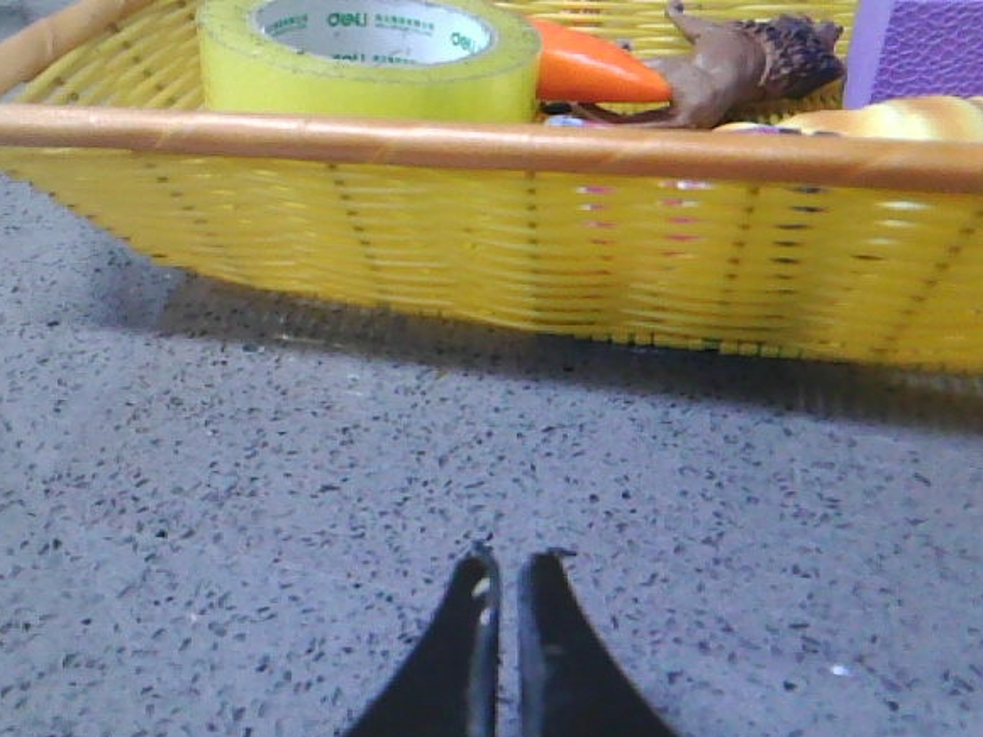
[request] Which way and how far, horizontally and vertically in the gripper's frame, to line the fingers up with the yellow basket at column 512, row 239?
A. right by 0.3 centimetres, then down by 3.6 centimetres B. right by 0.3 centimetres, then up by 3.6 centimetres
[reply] B
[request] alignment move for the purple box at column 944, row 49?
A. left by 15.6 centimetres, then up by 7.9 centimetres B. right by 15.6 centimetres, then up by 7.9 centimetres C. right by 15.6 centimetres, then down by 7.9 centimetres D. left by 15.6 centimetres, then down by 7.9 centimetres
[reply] B
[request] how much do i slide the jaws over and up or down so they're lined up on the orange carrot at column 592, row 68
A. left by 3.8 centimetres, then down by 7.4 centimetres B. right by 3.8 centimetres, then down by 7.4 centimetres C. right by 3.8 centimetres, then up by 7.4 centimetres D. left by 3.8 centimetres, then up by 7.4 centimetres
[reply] C
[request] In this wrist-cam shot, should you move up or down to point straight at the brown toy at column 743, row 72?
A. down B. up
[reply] B
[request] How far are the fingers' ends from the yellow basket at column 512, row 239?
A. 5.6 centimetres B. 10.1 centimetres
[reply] B
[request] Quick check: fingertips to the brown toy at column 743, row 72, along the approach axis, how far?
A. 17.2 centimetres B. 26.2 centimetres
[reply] B
